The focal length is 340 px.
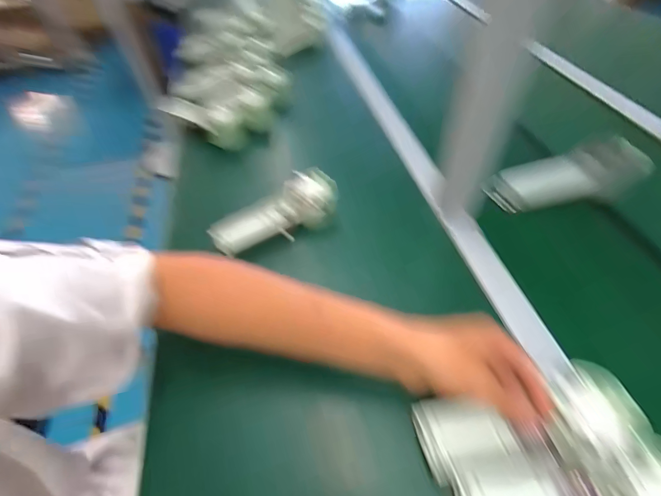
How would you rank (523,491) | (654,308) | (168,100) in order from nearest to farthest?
(523,491), (654,308), (168,100)

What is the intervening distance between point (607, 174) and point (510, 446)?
1.284ft

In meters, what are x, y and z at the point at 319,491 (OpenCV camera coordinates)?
(-0.015, 0.324, 0.447)

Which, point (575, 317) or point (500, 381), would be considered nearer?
point (500, 381)

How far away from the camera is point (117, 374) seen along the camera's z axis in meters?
0.289

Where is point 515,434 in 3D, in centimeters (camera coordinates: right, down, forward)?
(15.8, 16.0, 28.8)

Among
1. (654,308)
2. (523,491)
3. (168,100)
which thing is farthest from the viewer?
(168,100)

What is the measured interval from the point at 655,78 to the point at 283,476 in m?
0.993

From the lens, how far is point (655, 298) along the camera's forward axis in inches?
16.64

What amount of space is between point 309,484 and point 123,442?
240 millimetres

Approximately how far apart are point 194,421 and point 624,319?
0.587m

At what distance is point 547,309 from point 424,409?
28.1cm

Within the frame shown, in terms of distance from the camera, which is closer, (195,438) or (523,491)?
(523,491)

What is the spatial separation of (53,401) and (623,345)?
630mm

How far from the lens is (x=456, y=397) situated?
0.294 metres

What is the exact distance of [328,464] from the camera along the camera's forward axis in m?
0.460

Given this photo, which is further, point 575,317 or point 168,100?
point 168,100

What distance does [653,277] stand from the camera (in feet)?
1.393

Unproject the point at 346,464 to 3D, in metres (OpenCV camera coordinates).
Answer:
(0.022, 0.296, 0.460)

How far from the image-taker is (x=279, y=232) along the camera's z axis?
45.0 cm

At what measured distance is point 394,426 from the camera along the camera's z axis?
468 mm

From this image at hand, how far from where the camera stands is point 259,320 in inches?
12.66

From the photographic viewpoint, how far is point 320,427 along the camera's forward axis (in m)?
0.475
